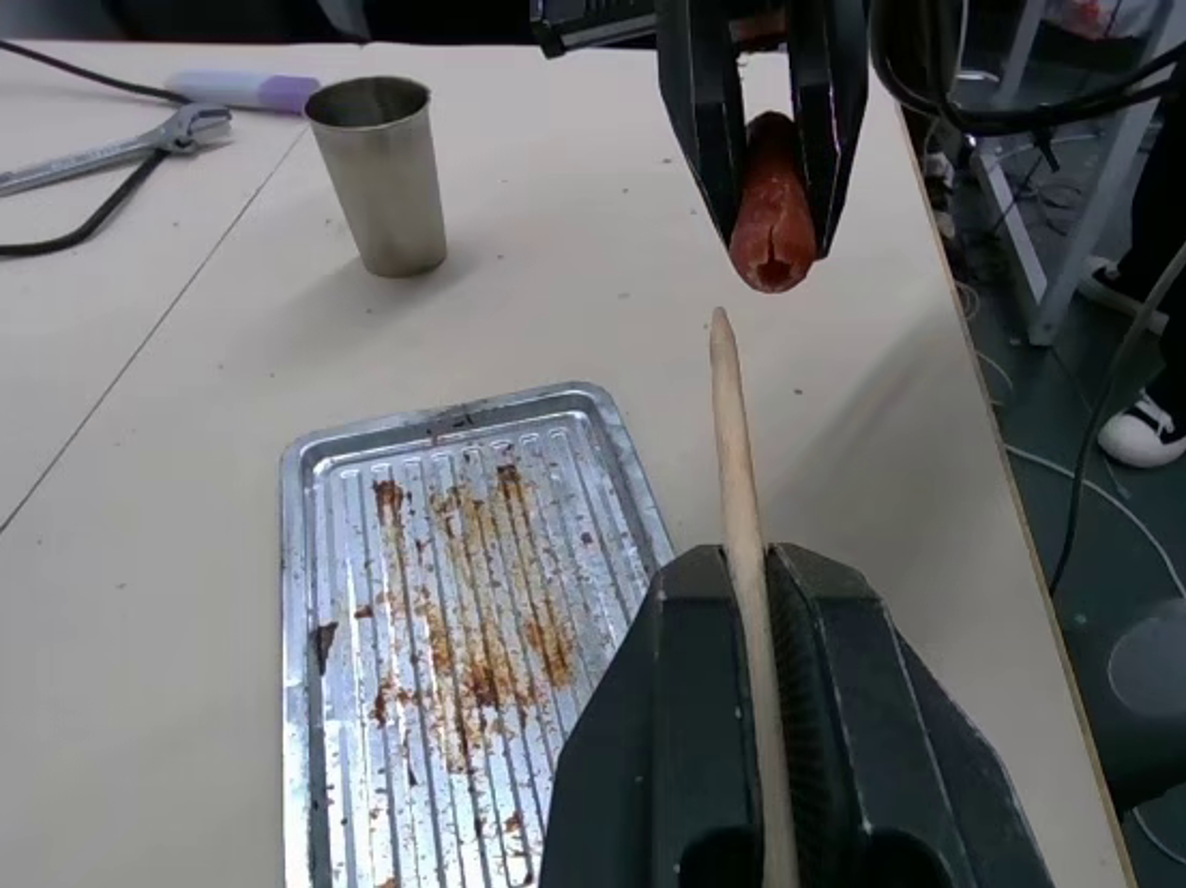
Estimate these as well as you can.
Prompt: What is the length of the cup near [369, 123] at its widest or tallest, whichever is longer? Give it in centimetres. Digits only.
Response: 9.5

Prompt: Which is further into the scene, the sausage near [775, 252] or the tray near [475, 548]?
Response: tray

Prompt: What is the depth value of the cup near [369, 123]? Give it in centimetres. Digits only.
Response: 42.0

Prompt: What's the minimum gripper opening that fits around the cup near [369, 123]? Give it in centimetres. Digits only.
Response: 5.0

